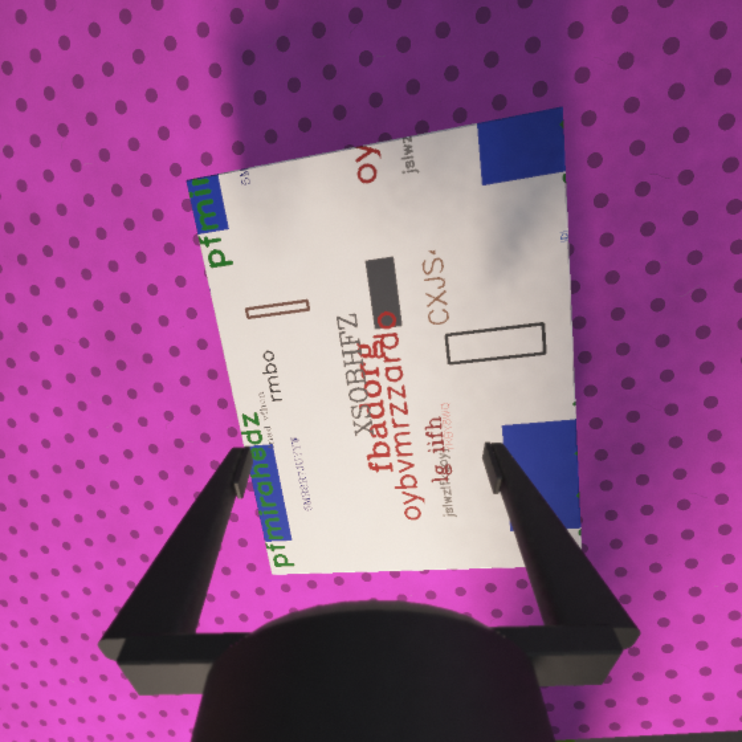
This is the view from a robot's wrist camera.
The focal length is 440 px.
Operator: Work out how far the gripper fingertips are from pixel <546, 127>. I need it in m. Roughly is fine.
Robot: 0.14 m in a straight line.
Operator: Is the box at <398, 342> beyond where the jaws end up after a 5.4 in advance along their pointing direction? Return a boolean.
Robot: false
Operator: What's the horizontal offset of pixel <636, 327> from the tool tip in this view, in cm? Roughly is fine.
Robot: Around 14 cm to the right.
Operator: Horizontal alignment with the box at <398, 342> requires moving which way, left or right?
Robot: Right!
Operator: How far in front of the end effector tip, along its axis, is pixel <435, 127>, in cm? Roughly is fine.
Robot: 14 cm forward.
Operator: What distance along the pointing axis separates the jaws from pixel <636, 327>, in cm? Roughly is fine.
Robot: Looks like 9 cm.
